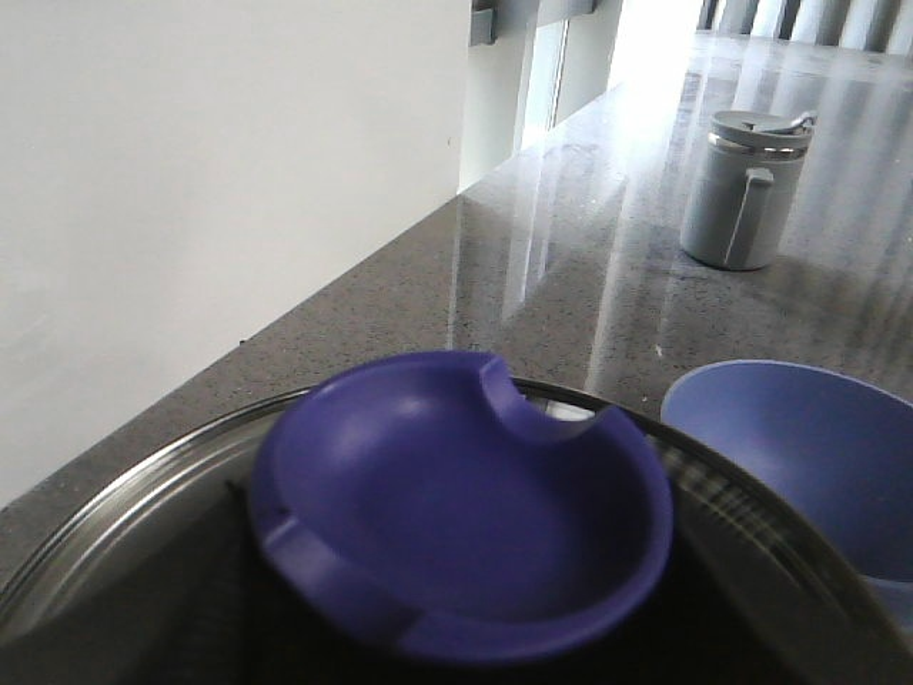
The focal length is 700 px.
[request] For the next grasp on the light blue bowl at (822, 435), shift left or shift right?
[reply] right
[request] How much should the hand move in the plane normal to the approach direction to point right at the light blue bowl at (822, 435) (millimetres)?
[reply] right 202, down 125
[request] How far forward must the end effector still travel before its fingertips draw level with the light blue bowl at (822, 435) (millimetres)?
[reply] 238
